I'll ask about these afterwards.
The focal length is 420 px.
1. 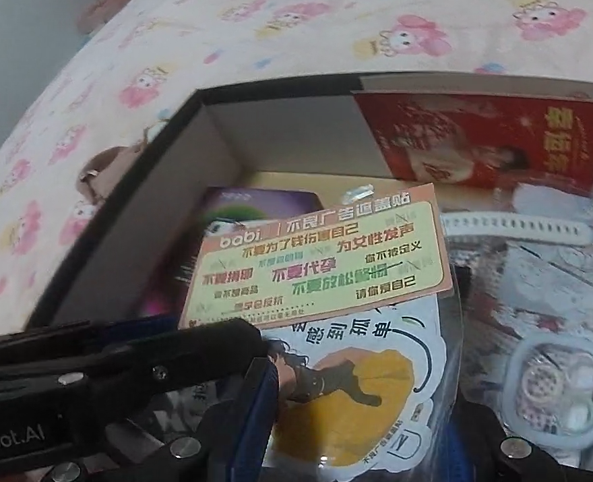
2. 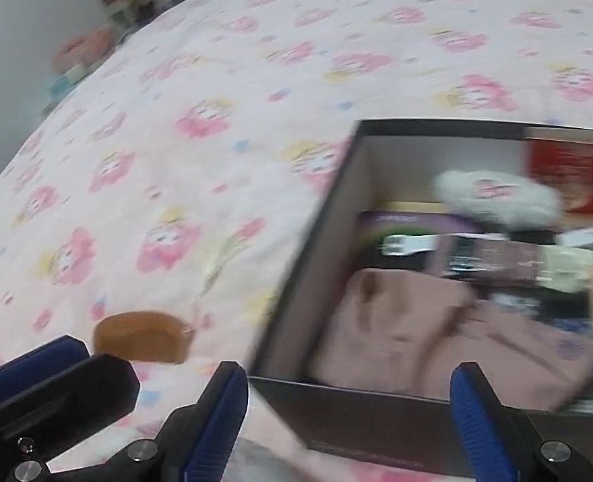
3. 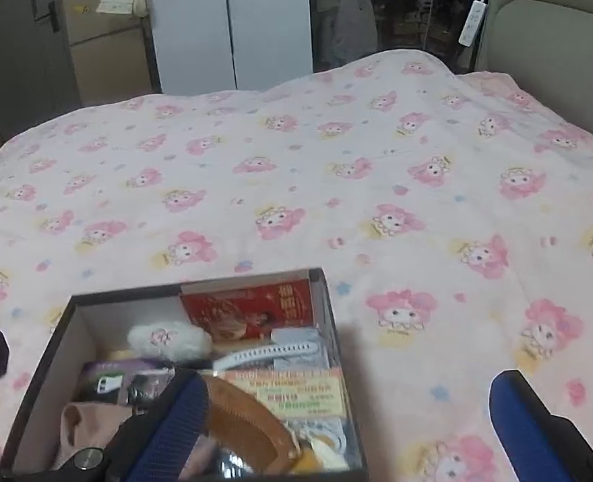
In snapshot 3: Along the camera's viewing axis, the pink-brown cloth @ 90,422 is 32 cm out.
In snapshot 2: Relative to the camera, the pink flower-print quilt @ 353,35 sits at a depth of 66 cm.
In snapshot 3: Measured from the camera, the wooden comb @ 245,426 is 32 cm away.
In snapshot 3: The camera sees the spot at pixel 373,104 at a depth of 103 cm.
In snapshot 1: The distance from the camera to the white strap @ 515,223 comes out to 19 cm.
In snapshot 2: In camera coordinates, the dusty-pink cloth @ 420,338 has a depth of 22 cm.
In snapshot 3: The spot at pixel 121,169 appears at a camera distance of 91 cm.
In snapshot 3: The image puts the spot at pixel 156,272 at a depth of 60 cm.
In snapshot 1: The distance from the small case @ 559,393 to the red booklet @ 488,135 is 14 cm.
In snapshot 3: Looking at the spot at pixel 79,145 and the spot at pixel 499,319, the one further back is the spot at pixel 79,145.
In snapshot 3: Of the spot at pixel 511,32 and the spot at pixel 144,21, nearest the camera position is the spot at pixel 511,32.
